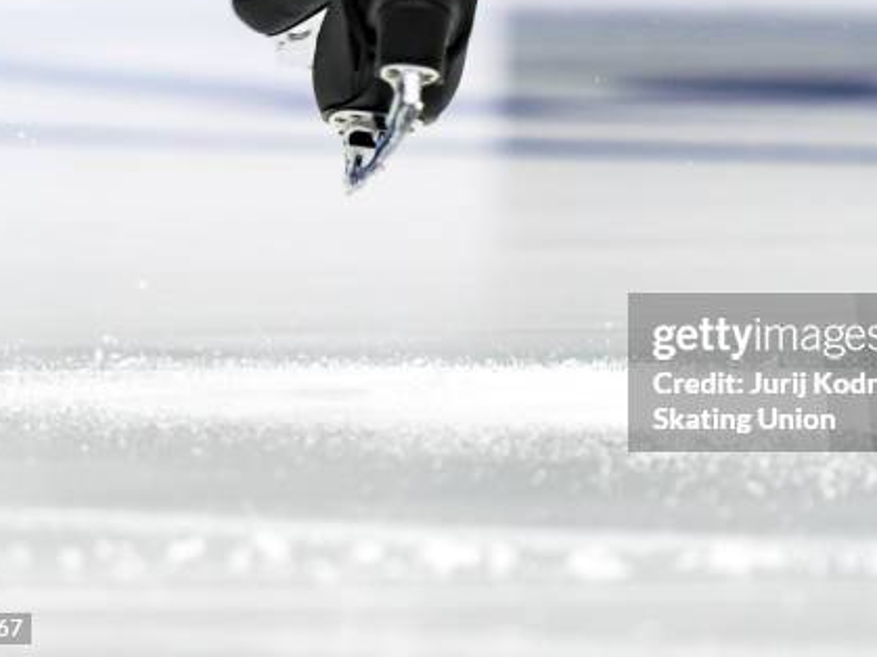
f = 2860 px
Operator: Quick one: depth of the skate blade near <392, 126>? Measure in feet. Format: JSON
Robot: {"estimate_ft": 7.2}
